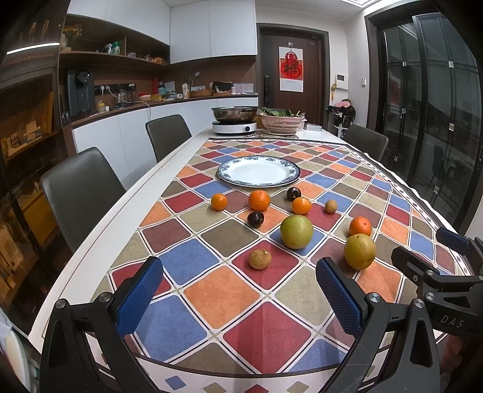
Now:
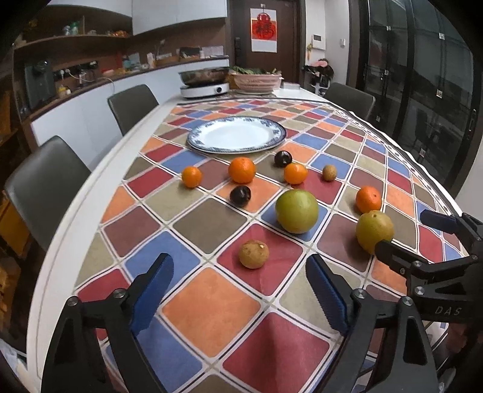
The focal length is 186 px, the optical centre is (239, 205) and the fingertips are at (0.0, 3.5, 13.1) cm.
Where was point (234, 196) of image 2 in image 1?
[250, 219]
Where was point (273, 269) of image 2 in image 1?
[273, 272]
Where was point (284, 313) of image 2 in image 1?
[277, 303]
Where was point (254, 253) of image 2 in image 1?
[259, 256]
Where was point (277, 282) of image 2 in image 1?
[275, 281]
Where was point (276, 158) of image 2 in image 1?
[288, 193]
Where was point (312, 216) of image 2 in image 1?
[306, 235]
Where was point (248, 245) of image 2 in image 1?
[256, 250]
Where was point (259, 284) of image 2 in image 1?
[261, 281]
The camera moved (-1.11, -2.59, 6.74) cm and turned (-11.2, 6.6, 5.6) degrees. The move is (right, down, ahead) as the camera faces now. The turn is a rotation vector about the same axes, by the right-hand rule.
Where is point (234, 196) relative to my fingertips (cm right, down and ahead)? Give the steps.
In image 1: (250, 219)
Lens distortion: small
Without the rotation = (250, 219) rotated by (11.2, -6.6, -5.6) degrees = (228, 182)
Parallax in y = 182 - 196 = -14 px
Pixels from centre = 182 - 205 = -23 px
Depth = (focal length * move down - pixels from centre * move ahead) / parallax = (186 * (-2.59) - (-23) * 6.74) / (-14) = (-481.74 - (-155.02)) / (-14) = -326.72 / (-14) = 23.3 cm
Right of the camera = (x - centre x) * depth / focal length = (234 - 239) * 23.3 / 186 = -0.6 cm
Down from the camera = (y - centre y) * depth / focal length = (196 - 205) * 23.3 / 186 = -1.1 cm
From the fingertips = (right, down, depth) - fingertips = (-0.6, -1.1, 23.3) - (0.0, 3.5, 13.1) = (-0.6, -4.6, 10.2) cm
Between the fingers? no
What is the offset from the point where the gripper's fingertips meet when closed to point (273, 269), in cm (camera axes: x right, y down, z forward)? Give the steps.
In image 1: (273, 272)
Lens distortion: small
Without the rotation = (273, 272) rotated by (11.2, -6.6, -5.6) degrees = (254, 230)
Parallax in y = 230 - 269 = -39 px
Pixels from centre = 230 - 205 = 25 px
Depth = (focal length * move down - pixels from centre * move ahead) / parallax = (186 * (-2.59) - 25 * 6.74) / (-39) = (-481.74 - 168.5) / (-39) = -650.24 / (-39) = 16.7 cm
Right of the camera ≈ 3.2 cm
Down from the camera ≈ 6.1 cm
From the fingertips = (right, down, depth) - fingertips = (3.2, 6.1, 16.7) - (0.0, 3.5, 13.1) = (3.2, 2.6, 3.6) cm
Between the fingers? no
